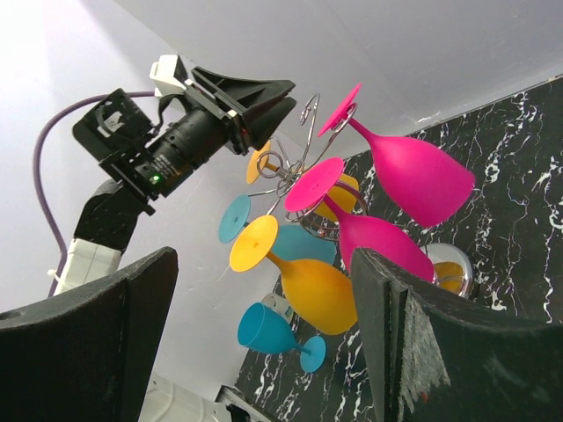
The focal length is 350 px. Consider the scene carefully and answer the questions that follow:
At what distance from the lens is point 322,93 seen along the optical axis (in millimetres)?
896

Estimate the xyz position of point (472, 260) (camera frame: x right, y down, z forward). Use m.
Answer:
(0.299, 0.073, 0.538)

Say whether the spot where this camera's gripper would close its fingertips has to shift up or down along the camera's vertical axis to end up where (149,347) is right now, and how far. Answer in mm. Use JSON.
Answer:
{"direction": "down", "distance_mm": 29}

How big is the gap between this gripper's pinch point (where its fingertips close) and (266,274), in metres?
0.874

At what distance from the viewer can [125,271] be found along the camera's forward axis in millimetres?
109

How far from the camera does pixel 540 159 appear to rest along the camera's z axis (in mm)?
538

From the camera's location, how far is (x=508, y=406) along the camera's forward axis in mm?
55

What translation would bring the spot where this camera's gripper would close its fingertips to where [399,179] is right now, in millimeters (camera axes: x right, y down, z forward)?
(138, -55, 232)

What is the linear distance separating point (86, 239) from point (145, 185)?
0.086 meters

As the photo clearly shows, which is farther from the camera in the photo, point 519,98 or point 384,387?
point 519,98

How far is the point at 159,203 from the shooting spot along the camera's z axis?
34.36 inches

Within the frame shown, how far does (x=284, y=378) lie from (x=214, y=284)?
311mm

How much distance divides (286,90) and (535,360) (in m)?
0.390

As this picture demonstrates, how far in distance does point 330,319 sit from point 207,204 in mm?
591

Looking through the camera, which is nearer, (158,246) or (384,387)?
(384,387)

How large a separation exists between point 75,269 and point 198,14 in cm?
71.0

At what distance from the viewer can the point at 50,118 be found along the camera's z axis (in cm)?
76.4

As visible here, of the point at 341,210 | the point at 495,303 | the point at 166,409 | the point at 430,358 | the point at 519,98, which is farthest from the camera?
the point at 519,98

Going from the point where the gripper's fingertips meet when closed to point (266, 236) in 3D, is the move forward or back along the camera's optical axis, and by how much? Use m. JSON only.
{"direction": "forward", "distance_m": 0.231}

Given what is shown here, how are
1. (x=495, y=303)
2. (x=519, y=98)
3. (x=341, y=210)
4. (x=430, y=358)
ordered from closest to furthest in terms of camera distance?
(x=430, y=358) < (x=341, y=210) < (x=495, y=303) < (x=519, y=98)

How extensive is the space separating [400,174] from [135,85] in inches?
29.76

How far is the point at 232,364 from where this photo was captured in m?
0.926

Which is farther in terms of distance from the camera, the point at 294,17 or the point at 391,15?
the point at 294,17

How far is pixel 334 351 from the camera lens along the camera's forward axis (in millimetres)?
668

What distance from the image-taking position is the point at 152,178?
0.378 meters

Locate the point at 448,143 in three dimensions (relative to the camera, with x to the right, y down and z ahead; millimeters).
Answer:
(349, -148, 723)

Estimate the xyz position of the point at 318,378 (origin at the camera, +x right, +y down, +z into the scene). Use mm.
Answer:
(70, 315, 660)
